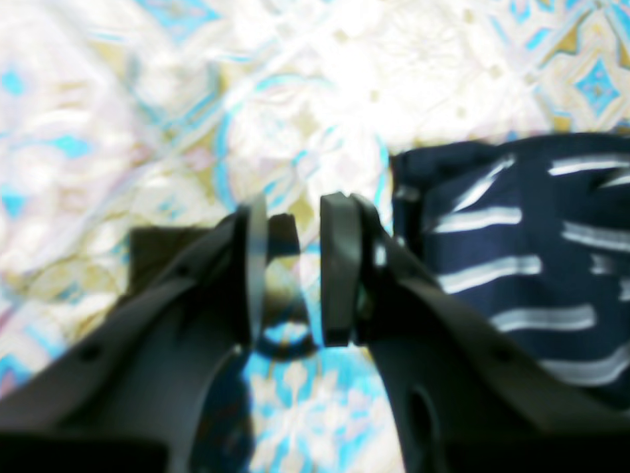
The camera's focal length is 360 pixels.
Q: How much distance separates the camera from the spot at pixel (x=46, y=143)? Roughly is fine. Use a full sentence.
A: The distance from the camera to the spot at pixel (x=46, y=143) is 15cm.
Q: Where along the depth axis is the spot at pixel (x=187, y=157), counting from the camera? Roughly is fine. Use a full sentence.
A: Seen from the camera, the spot at pixel (x=187, y=157) lies at a depth of 17cm.
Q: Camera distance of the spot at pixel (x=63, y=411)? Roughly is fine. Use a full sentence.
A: Looking through the camera, the spot at pixel (x=63, y=411) is about 5cm away.
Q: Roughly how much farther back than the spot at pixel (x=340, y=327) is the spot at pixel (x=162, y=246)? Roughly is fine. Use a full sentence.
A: The range offset of the spot at pixel (x=162, y=246) beyond the spot at pixel (x=340, y=327) is 7cm.
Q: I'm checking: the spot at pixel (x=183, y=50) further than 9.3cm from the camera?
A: Yep
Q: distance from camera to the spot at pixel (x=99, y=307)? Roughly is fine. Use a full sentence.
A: Seen from the camera, the spot at pixel (x=99, y=307) lies at a depth of 16cm.
